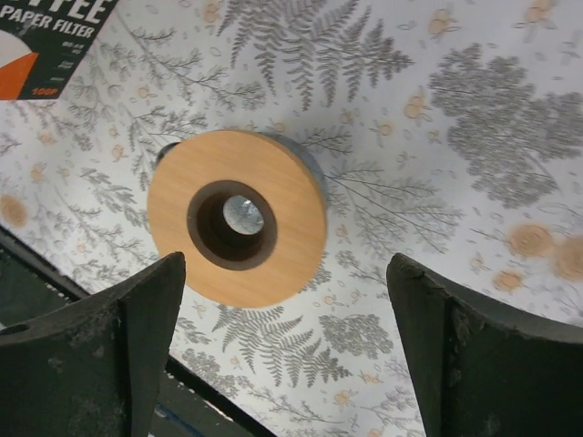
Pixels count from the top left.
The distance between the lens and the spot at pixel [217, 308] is 0.39 metres.
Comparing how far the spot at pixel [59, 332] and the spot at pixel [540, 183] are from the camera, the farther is the spot at pixel [540, 183].
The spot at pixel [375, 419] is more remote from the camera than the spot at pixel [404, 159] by 0.09 metres.
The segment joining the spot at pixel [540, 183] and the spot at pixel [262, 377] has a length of 0.33 metres.
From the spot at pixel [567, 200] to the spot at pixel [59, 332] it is 0.33 metres.
